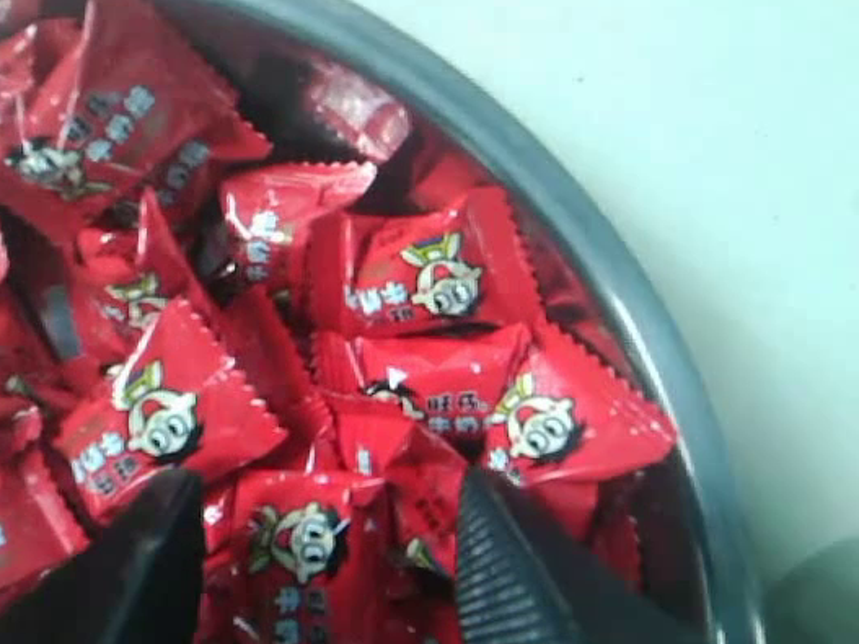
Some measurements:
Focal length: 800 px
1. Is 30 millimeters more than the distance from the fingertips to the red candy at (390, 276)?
No
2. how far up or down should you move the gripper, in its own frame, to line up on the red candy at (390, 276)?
Up: 29 millimeters
